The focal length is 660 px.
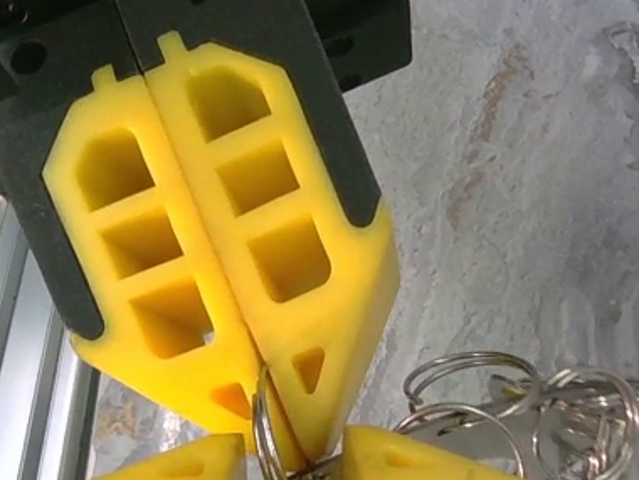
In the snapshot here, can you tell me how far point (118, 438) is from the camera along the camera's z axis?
0.279m

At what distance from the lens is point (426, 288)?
11.72 inches

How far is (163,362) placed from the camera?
0.314 feet

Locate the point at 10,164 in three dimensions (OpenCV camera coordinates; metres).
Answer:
(-0.047, -0.011, 0.096)

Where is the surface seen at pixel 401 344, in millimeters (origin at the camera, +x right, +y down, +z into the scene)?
(35, 45, 286)

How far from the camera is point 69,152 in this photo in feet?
0.314

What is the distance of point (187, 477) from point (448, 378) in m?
0.212

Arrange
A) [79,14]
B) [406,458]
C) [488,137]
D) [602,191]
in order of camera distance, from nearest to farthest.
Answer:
1. [406,458]
2. [79,14]
3. [602,191]
4. [488,137]

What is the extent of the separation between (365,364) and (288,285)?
17 mm

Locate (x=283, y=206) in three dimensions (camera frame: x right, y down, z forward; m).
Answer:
(-0.005, -0.005, 0.094)

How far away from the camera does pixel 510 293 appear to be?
291 millimetres

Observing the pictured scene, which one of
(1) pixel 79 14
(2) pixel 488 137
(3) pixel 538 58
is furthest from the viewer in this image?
(3) pixel 538 58

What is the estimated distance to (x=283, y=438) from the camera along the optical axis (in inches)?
3.82

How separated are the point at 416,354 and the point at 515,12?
21.6 centimetres

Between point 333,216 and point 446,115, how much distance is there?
0.878ft

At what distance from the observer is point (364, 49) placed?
14.6 cm

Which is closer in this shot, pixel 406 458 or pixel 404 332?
pixel 406 458

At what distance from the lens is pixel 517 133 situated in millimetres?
334

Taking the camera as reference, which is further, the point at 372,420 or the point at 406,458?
the point at 372,420

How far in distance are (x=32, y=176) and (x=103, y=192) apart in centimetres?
1.1

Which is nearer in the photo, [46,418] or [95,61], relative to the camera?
[95,61]

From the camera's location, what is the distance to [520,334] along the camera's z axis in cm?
28.1
